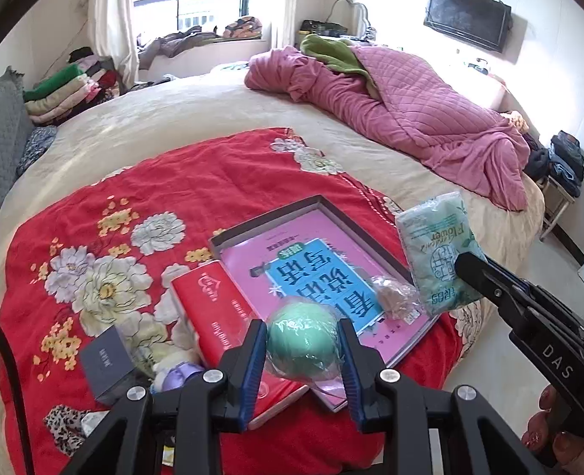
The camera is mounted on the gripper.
depth to the pink quilt located at x=410, y=106 (centimeters) = 74.3
the wrapped green ball located at x=303, y=344 depth (from camera) (centimeters) = 10.2
line length the red floral blanket located at x=144, y=200 to the grey box located at x=106, y=364 (centimeters) = 37.3
Euclidean the pink quilt located at x=410, y=106–the wrapped green ball located at x=303, y=344 (centimeters) = 90.3
depth reading for the red floral blanket located at x=144, y=200 (centimeters) = 49.9
